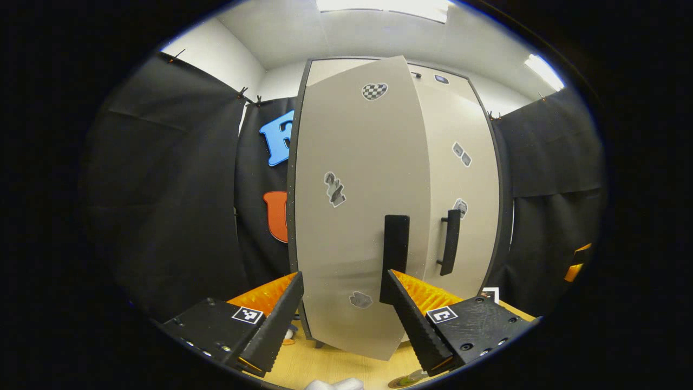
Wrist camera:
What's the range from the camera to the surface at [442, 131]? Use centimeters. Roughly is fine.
25 centimeters.
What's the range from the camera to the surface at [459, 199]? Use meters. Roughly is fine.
0.25 meters.
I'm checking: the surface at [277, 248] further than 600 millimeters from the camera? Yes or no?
Yes.
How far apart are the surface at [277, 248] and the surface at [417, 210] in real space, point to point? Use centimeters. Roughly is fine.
88 centimeters.
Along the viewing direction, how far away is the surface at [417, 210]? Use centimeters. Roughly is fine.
23 centimeters.
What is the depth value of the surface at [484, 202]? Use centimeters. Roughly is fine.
27 centimeters.
